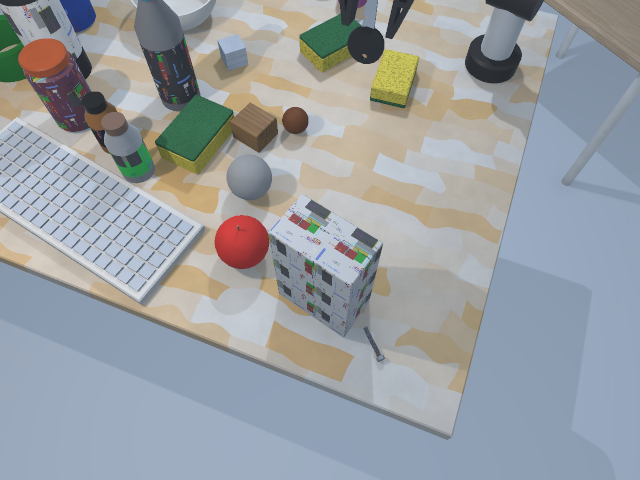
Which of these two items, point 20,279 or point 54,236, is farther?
point 20,279

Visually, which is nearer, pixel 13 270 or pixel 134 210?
pixel 134 210

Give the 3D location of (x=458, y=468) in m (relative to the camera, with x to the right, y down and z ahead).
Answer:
(0.314, 0.518, 1.163)

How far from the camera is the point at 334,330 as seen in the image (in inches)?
24.77

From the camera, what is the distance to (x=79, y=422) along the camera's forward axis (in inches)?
47.54

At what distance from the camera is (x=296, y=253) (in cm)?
50.9

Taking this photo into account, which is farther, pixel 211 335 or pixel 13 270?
pixel 13 270

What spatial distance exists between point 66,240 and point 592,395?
3.943 ft

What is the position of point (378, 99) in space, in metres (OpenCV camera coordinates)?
(0.092, -0.221, 0.806)

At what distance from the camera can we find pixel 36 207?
69.7 cm

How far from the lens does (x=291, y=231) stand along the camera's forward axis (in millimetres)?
514

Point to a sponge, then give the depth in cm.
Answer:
(195, 134), 73.2 cm

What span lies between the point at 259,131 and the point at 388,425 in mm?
796

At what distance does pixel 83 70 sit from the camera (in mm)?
820

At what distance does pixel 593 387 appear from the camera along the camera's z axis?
4.097 ft

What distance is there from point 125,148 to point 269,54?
318 millimetres

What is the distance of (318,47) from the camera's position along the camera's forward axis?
81.9 centimetres

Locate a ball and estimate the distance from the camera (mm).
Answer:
(249, 177), 674 mm

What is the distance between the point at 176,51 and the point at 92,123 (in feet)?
0.50
